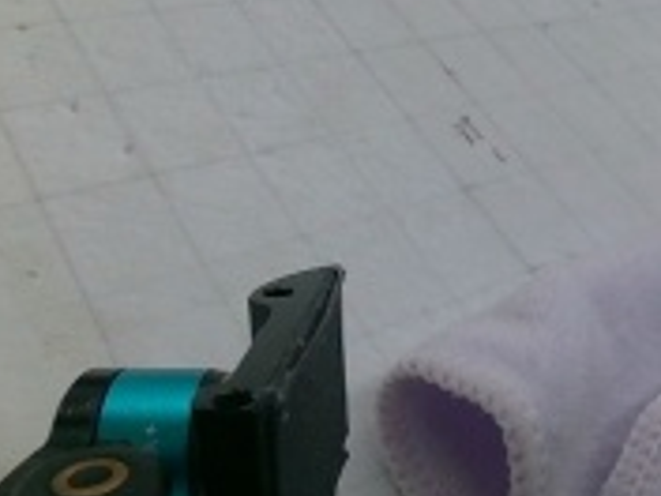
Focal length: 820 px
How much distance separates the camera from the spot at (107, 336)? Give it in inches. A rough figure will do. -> 5 inches
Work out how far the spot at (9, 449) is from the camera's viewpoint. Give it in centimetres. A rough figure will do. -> 12 centimetres
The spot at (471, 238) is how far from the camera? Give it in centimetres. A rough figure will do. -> 16 centimetres
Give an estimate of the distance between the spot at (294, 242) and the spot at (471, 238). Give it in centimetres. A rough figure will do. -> 4 centimetres
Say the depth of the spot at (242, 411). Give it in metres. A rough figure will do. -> 0.07 metres
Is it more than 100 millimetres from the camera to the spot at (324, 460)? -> No
